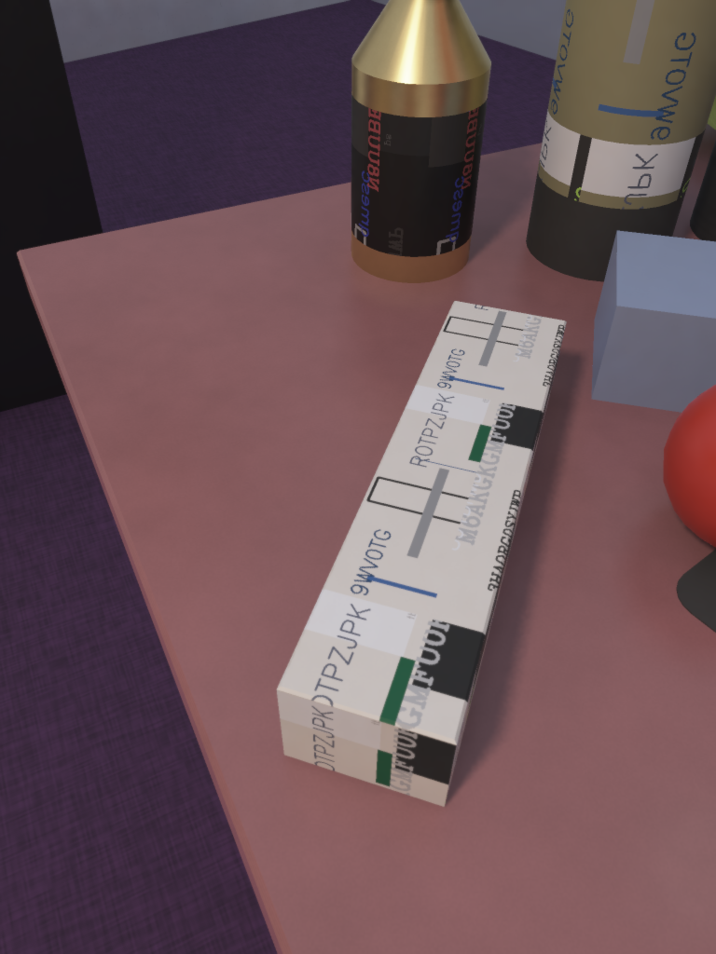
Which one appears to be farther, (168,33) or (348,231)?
(168,33)

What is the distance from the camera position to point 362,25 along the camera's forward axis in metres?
3.42

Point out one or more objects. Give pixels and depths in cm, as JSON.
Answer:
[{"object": "box", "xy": [424, 563], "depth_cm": 23.2}]

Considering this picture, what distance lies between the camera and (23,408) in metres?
1.57

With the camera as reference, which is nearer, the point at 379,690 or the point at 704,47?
the point at 379,690

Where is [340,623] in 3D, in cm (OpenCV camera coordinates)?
(-0.5, 4.0, 21.7)

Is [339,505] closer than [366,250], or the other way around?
[339,505]

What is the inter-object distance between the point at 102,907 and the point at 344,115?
2.47 meters

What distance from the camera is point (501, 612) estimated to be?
0.27 m

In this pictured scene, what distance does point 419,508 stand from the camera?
0.25 m

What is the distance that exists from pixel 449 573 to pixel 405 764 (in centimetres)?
5.4

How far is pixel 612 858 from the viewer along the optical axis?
0.21 m

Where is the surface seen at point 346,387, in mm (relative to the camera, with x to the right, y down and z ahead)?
(-5, -40, 351)

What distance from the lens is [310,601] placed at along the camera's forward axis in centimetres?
26.7

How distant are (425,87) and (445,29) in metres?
0.03

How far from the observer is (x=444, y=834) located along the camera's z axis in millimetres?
213

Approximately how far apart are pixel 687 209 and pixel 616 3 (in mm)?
172

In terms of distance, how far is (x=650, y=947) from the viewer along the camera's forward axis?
7.64 inches
